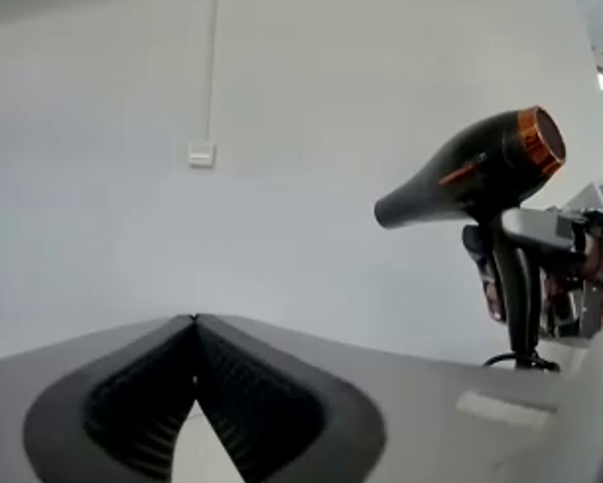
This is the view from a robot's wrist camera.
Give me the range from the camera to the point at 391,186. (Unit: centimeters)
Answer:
It's 106.8 cm away.
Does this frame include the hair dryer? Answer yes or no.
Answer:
Yes.
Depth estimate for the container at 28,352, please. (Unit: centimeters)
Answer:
The camera can't see the container from here.
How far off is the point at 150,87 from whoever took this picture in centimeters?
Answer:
About 92.4 cm from the camera.
